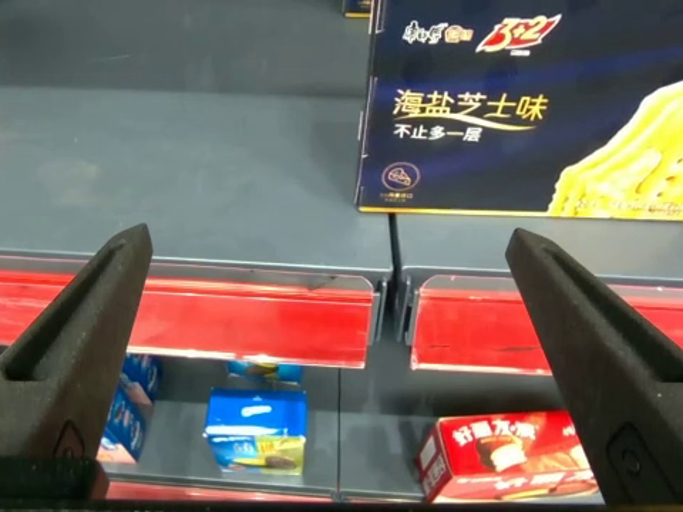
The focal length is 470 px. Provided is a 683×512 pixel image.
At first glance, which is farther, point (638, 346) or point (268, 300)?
point (268, 300)

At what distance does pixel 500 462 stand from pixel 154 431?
1.250ft

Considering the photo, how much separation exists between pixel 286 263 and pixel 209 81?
0.521 feet

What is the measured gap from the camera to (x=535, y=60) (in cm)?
17.3

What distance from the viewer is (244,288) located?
20.1cm

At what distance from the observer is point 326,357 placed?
21.6cm

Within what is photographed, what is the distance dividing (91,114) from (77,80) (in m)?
0.04

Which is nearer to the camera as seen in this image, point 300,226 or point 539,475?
point 300,226

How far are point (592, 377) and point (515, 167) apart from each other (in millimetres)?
134

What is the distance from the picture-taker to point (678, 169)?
0.693 feet

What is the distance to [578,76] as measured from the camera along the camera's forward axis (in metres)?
0.18

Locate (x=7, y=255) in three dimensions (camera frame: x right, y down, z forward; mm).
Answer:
(-153, 0, 200)

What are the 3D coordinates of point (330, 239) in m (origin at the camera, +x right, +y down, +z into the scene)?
(-0.006, -0.008, 0.219)

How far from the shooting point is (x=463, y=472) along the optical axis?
44.3 centimetres

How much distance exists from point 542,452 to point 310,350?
1.140 ft

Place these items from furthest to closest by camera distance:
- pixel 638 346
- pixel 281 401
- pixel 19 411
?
pixel 281 401
pixel 638 346
pixel 19 411

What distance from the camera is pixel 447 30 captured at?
16.5cm

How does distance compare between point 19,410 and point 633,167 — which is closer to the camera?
point 19,410

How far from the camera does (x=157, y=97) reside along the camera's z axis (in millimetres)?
284

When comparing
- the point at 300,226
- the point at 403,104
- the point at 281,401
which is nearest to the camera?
the point at 403,104

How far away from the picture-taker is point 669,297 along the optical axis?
0.690ft

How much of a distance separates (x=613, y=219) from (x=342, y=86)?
0.17 metres

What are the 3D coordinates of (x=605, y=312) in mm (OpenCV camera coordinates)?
(53, 11, 99)
